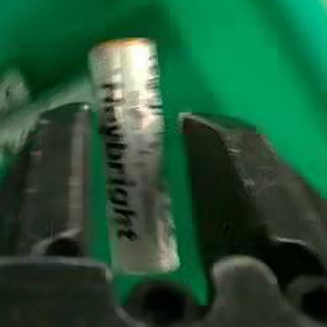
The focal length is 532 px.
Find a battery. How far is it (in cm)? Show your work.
Location: (132, 154)
Edge pixels: (105, 159), (162, 153)
Span in the image = sqrt((162 - 105)^2 + (159 - 153)^2) = 57 px
Physical span: about 1.3 cm
Depth = focal length * physical span / span in the image = 532 * 1.3 / 57 = 12.1 cm
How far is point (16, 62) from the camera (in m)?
0.18
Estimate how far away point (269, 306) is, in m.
0.06
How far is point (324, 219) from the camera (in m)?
0.07
